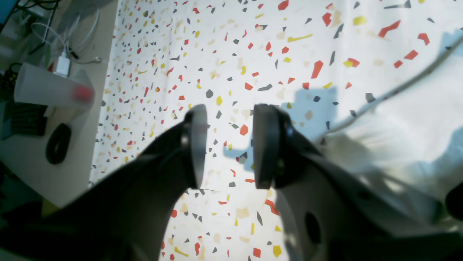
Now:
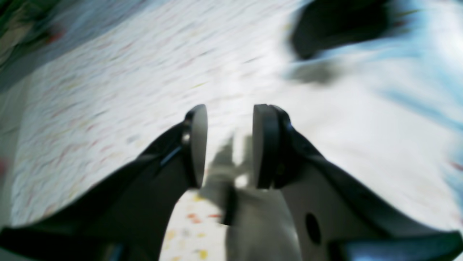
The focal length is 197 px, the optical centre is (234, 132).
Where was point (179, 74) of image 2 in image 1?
[277, 19]
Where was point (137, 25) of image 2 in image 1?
out of view
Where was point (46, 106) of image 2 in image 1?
[128, 42]
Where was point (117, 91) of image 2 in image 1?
[197, 34]
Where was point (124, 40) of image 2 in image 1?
out of view
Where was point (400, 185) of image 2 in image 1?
out of view
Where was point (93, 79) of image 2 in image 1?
[173, 17]
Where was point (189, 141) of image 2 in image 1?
on the gripper
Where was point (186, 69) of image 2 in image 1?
[288, 12]
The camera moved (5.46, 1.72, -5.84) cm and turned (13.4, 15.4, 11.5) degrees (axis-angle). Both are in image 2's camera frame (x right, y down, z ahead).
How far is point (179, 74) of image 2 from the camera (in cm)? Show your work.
In image 1: (277, 19)
Lens distortion: small
With the camera's turn undone = (277, 19) rotated by (-13.4, -15.4, -11.5) degrees = (205, 74)
Parallax in x = 205 - 179 = 26 px
Pixels from centre = 205 - 234 = -29 px
Depth = (focal length * move right - pixels from centre * move ahead) / parallax = (197 * 5.46 - (-29) * (-5.84)) / 26 = (1075.62 - 169.36) / 26 = 906.26 / 26 = 34.9 cm
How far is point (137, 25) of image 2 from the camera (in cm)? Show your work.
In image 1: out of view, so can't triangulate
Depth by eye ~ 41.5 cm
